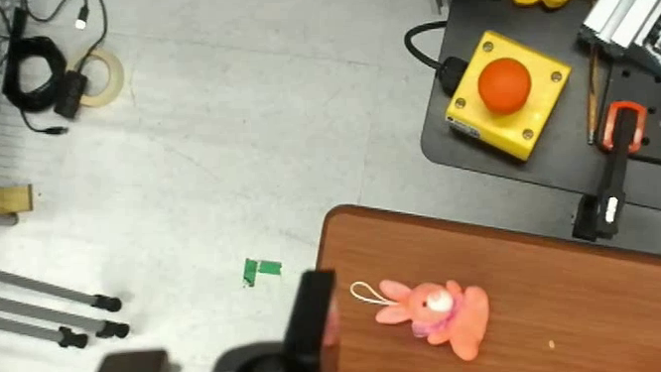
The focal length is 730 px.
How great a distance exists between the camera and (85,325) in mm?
1398

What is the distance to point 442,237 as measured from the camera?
56.3 centimetres

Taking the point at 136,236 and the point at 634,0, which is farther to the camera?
the point at 136,236

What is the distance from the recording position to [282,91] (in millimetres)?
1410

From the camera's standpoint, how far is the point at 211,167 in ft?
4.721

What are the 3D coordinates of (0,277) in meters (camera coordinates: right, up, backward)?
(-0.537, -0.152, -1.252)

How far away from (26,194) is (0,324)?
0.319 metres

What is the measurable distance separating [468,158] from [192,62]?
964mm

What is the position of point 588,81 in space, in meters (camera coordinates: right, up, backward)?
(0.212, 0.086, -0.583)

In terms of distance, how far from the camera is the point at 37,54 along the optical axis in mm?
1531

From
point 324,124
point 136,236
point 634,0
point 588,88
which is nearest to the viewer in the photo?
point 634,0

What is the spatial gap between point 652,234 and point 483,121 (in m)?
0.774

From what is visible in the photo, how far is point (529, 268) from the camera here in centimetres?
54.5

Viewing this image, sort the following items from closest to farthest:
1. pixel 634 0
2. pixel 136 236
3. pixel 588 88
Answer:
pixel 634 0
pixel 588 88
pixel 136 236

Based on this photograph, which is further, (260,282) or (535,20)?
(260,282)

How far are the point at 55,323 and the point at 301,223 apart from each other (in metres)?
0.518

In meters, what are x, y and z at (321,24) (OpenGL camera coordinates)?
(-0.014, 0.305, -1.397)

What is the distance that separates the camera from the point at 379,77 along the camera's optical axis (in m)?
1.360

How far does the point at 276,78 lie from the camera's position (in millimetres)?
1415

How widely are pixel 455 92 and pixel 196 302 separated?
986 millimetres

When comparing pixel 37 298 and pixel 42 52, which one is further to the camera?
pixel 42 52

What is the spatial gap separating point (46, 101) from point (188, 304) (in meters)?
0.494

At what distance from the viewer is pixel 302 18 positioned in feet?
4.621
